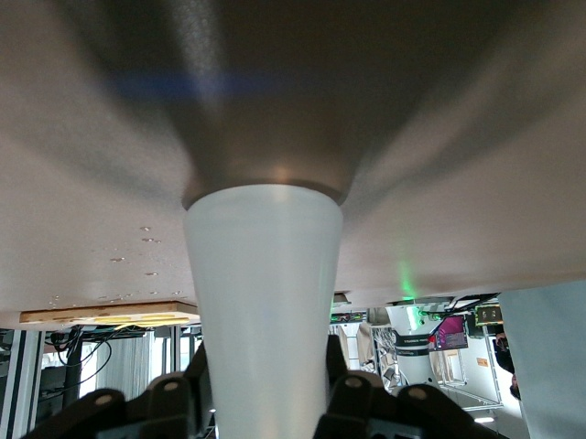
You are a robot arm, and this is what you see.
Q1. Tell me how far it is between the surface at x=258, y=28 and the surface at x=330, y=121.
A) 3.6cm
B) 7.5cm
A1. A) 3.6cm

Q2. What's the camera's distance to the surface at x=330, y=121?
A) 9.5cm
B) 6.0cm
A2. A) 9.5cm

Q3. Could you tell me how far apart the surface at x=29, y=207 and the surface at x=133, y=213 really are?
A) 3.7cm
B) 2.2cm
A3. A) 3.7cm

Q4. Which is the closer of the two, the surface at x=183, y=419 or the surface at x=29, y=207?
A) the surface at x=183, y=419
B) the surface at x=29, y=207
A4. A) the surface at x=183, y=419

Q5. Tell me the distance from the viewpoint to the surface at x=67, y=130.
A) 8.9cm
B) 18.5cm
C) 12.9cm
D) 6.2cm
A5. A) 8.9cm

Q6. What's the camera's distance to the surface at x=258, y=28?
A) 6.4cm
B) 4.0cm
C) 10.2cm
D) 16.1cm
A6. A) 6.4cm

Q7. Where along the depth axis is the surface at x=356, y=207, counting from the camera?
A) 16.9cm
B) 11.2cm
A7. A) 16.9cm

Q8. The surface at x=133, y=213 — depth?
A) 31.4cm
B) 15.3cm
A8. B) 15.3cm

